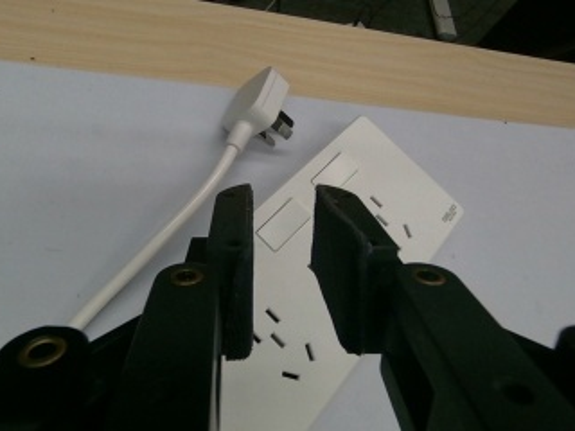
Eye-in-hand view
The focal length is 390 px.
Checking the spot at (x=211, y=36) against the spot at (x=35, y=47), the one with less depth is the spot at (x=35, y=47).
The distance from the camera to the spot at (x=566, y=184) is 0.310 m.
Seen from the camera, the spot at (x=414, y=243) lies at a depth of 0.218 m.
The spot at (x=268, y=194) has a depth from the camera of 0.230 m.
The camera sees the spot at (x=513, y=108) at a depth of 0.359 m.
